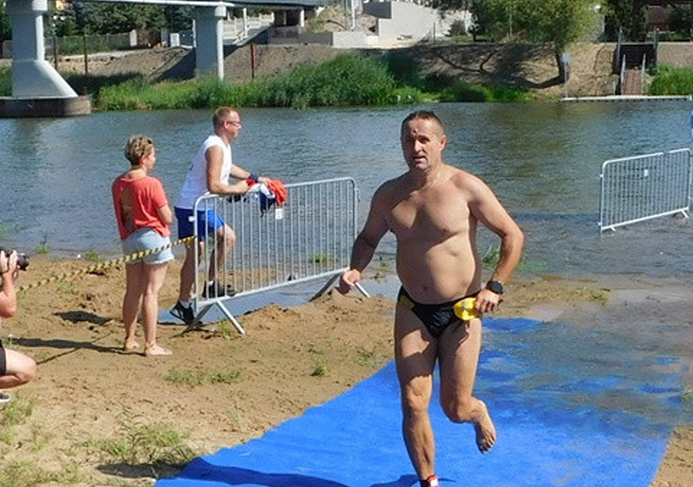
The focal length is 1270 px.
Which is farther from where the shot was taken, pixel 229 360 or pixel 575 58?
pixel 575 58

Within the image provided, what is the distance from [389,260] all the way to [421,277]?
981 cm

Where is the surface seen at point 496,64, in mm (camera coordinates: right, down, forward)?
(8598, -10262, 73349)

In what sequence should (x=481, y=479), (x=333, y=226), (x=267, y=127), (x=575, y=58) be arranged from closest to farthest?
(x=481, y=479) < (x=333, y=226) < (x=267, y=127) < (x=575, y=58)

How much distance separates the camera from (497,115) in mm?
55930

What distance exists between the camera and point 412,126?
21.2 feet

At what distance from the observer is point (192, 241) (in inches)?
428

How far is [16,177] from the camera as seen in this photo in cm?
3296

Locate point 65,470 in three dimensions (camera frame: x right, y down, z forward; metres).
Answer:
(-1.56, 1.26, 7.05)

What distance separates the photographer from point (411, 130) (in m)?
6.45

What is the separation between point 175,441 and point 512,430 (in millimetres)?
2154

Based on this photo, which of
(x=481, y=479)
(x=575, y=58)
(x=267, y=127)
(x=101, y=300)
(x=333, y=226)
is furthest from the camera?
(x=575, y=58)

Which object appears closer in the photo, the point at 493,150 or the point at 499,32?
the point at 493,150

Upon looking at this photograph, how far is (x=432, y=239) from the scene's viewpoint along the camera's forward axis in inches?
253

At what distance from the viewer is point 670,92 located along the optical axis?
65.4 metres

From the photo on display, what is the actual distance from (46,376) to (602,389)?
411cm

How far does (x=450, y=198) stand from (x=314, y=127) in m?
44.7

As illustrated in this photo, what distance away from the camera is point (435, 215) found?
6.46 metres

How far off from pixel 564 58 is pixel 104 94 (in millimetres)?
26786

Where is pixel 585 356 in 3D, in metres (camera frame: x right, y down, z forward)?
(2.00, 0.95, 10.57)

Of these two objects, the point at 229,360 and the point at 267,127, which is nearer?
the point at 229,360

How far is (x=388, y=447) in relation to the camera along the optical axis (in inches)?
307

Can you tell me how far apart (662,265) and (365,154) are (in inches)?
851
